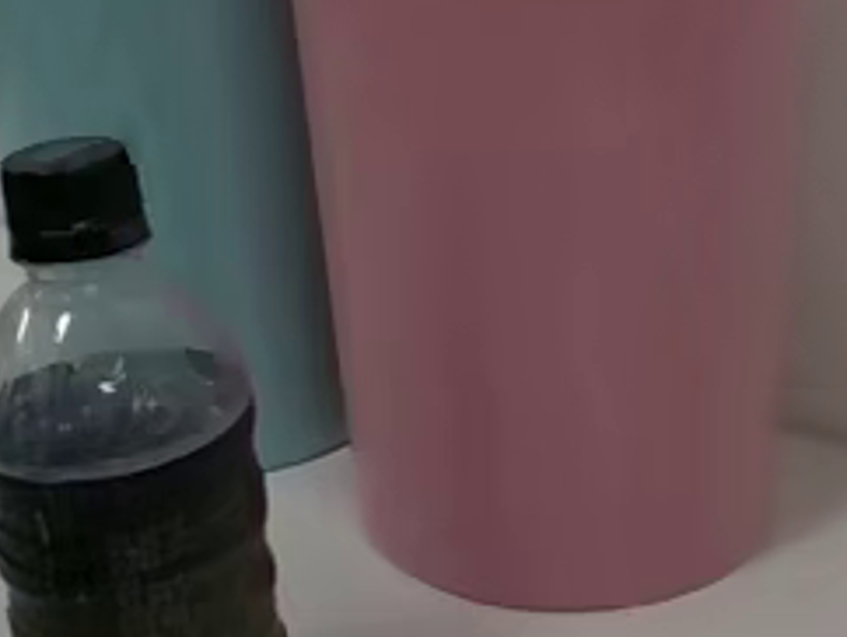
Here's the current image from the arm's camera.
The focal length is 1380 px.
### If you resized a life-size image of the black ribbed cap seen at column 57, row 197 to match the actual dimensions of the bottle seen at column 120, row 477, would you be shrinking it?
No.

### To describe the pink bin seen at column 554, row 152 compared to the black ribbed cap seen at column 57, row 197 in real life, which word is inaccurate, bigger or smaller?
Smaller.

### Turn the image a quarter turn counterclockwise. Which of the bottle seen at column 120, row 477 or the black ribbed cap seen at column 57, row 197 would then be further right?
The bottle.

